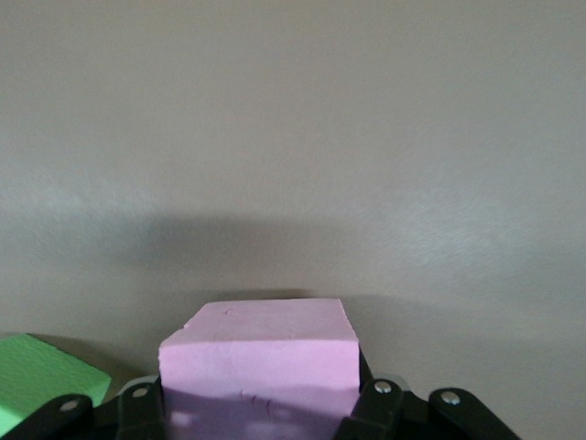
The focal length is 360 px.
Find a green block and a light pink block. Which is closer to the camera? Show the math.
Green block: at (39, 373), depth ≈ 18.2 cm
Light pink block: at (255, 370), depth ≈ 11.2 cm
Comparison: 11.2 < 18.2
Closer to the camera: light pink block
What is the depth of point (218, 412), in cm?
11.3
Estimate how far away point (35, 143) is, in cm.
21.5
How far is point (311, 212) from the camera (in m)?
0.205
